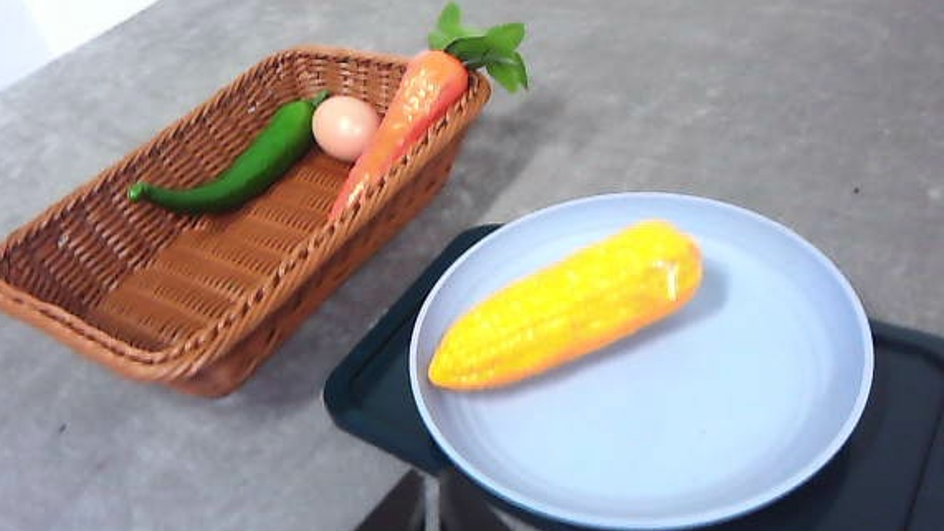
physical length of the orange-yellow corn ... 136 mm
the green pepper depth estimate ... 503 mm
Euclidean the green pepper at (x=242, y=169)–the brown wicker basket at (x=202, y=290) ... 95 mm
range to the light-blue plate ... 321 mm
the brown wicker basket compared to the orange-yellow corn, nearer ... the orange-yellow corn
